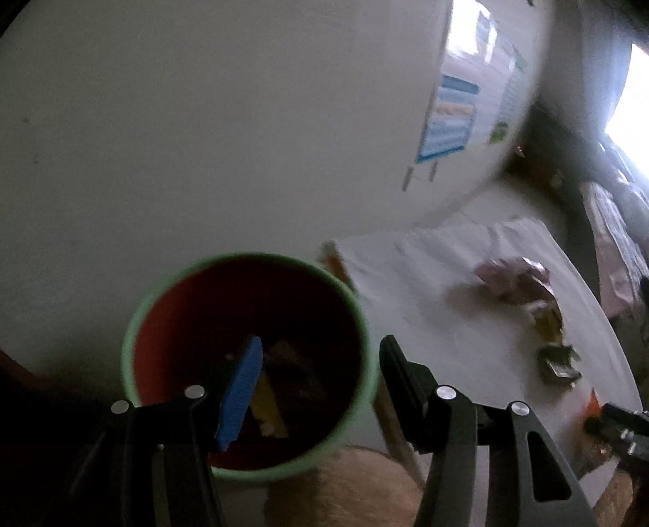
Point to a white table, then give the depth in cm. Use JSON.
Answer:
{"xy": [429, 330], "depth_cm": 27.7}

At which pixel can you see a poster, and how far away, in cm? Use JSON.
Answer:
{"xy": [449, 112], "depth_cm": 65.3}

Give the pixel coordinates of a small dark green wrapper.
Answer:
(559, 363)

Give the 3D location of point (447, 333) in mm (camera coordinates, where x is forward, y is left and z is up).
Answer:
(276, -142, -79)

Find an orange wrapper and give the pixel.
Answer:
(593,405)

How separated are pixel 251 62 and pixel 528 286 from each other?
0.487 meters

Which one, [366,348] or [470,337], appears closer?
[366,348]

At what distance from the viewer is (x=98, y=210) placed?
0.772 feet

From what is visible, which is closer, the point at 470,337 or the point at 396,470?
the point at 396,470

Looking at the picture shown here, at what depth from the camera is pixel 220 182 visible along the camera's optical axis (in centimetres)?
35.0

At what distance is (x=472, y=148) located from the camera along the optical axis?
0.948 meters

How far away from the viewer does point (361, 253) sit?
1.146ft

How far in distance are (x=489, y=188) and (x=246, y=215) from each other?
5.759 ft

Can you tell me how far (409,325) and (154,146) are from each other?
0.365 metres

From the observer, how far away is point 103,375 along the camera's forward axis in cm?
35.7

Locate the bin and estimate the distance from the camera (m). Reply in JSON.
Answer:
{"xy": [147, 313], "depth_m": 0.229}

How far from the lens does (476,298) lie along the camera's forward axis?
1.033 feet

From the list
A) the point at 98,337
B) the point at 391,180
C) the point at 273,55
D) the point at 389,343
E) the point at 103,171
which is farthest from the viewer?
the point at 391,180

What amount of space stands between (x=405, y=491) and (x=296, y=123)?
0.480 m

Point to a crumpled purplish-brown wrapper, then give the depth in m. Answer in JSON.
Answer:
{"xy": [512, 279], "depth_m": 0.291}

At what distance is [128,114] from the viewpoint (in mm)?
199

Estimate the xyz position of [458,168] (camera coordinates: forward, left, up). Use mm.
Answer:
(961, -556, 401)

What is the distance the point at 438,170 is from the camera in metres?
0.842
